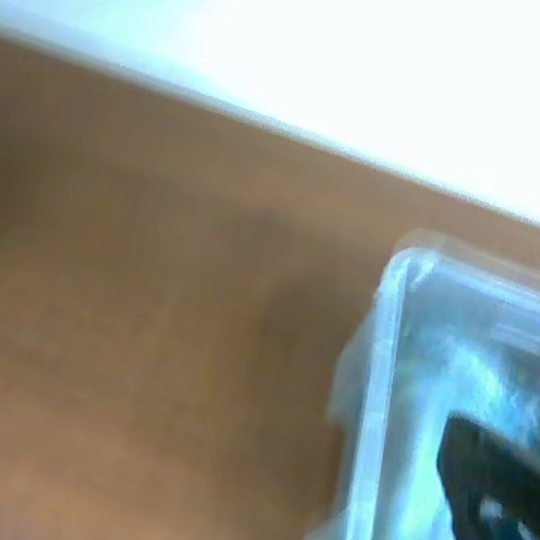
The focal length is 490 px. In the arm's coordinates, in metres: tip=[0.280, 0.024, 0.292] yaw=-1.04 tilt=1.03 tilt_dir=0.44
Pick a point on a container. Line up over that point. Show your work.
Container: at (480, 372)
Spot straight below the gripper: below the image
Gap right in the image ≈ 0.224 m
Gap up in the image ≈ 0.101 m
Image right, in the arm's axes = (cos(yaw), sin(yaw)) = (cos(-1.04), sin(-1.04)) = (0.506, -0.862)
Image up, in the arm's axes = (-sin(yaw), cos(yaw)) = (0.862, 0.506)
Move = gap right × image right + gap up × image up = 0.224 × (0.506, -0.862) + 0.101 × (0.862, 0.506) = (0.200, -0.142) m
Goal = tip + move = (0.280, 0.024) + (0.200, -0.142) = (0.480, -0.118) m
Length of the move = √(0.200² + (-0.142)²) = 0.245 m
Lined up already (within 0.02 m)? 0.245 ≥ 0.02, so no
